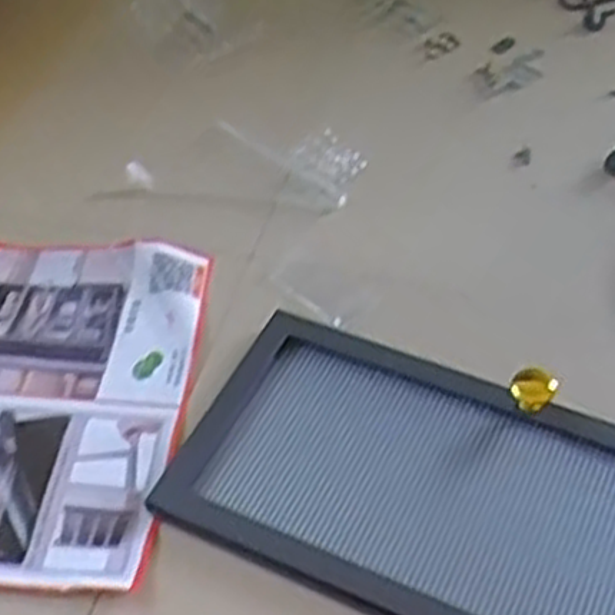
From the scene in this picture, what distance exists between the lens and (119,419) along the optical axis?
2.244ft

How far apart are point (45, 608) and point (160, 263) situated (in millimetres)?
273

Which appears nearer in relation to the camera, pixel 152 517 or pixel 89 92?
pixel 152 517

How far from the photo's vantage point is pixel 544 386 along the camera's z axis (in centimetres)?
65.4

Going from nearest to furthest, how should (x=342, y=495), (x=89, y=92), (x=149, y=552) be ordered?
(x=149, y=552), (x=342, y=495), (x=89, y=92)

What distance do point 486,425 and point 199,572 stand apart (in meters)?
0.201

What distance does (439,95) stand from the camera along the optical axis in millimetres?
905

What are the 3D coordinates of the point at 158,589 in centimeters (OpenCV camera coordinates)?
(-8.4, 15.8, 59.2)

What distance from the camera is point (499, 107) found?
2.903 feet

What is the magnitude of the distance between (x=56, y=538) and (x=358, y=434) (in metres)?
0.199

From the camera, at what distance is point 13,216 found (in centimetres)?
87.4

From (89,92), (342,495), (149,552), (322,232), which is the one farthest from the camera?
(89,92)

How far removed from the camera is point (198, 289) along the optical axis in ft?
2.466

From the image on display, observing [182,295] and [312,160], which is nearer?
[182,295]

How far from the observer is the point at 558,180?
2.703ft

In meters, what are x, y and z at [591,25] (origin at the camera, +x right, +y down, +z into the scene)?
(0.267, -0.265, 0.975)

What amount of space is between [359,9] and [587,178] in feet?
1.014

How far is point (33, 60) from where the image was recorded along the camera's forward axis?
98.8cm

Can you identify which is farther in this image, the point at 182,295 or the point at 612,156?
the point at 612,156

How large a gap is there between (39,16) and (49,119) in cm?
14.2

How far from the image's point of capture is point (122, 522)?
63.2cm

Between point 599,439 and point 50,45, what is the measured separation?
64.4cm

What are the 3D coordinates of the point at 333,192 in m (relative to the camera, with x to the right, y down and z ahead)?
(0.021, -0.091, 0.828)
